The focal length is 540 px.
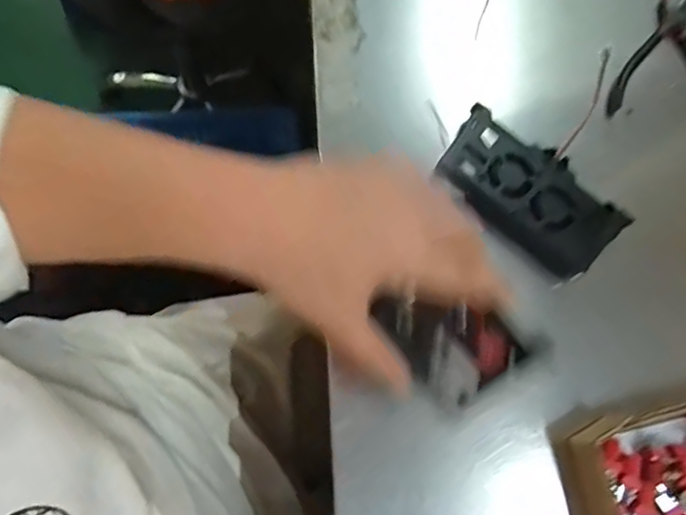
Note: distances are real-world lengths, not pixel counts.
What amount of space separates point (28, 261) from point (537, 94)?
438 mm

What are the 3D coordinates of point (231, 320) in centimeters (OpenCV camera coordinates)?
(-11.0, 6.3, 53.0)

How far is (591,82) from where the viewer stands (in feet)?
1.65

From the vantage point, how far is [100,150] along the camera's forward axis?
0.29 m

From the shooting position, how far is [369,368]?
30.2cm

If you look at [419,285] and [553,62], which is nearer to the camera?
[419,285]

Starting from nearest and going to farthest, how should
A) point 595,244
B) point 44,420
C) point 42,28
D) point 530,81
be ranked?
point 44,420 < point 595,244 < point 530,81 < point 42,28

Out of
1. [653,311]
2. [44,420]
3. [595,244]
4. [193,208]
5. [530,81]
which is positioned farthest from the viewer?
[653,311]

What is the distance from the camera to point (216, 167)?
11.71 inches

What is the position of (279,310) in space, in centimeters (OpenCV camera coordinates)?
(-6.3, 5.3, 53.1)

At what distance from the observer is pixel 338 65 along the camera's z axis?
45.2cm

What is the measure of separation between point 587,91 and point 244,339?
0.40 metres

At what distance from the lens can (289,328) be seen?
0.53 metres

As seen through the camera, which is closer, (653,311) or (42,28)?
(653,311)

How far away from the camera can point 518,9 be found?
503mm

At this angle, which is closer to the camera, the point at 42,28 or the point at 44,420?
the point at 44,420

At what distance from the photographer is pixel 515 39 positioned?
496mm

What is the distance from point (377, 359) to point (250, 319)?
0.841 feet

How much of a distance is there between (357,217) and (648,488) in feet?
0.93

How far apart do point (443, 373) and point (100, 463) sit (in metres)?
0.19

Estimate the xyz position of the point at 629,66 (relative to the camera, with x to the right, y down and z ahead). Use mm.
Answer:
(256, -170, 478)

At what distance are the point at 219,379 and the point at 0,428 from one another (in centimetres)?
27.4

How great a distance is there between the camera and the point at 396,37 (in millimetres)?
467
